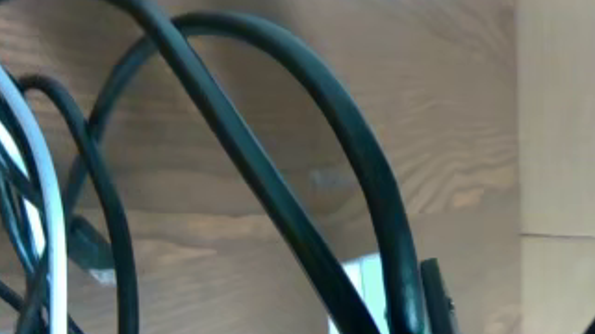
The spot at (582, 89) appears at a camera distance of 83.6 cm.
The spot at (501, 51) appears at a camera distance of 83.7 cm.
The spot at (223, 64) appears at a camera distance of 39.0 cm.
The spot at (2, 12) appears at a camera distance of 28.3 cm.
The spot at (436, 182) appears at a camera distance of 64.7 cm.
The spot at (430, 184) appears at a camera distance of 63.3 cm.
